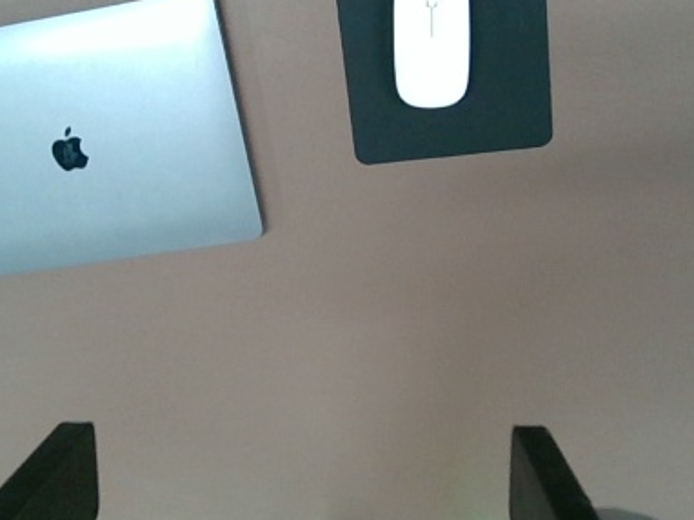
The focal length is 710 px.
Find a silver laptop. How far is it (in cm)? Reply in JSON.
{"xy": [69, 140], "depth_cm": 59.8}
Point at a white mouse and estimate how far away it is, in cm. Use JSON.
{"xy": [433, 0], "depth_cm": 53.0}
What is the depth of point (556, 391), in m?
0.651
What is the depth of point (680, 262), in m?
0.608
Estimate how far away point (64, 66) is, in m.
0.580
